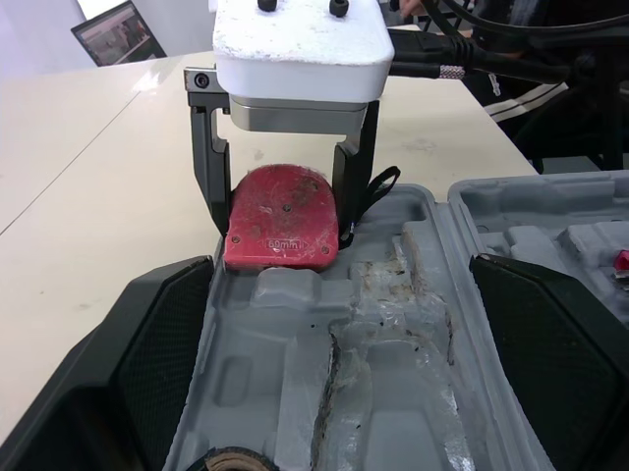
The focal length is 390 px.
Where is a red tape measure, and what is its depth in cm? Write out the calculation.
Position in the image: (282, 221)
Opposite edges: (230, 216), (338, 217)
Span in the image = √((338 − 230)² + (217 − 216)²) = 108 px
Physical span ≈ 5.5 cm
Distance = focal length × physical span / span in the image = 390 × 5.5 / 108 = 19.9 cm
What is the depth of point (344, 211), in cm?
20.4
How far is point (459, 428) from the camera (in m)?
0.138
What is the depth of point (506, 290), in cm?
8.4
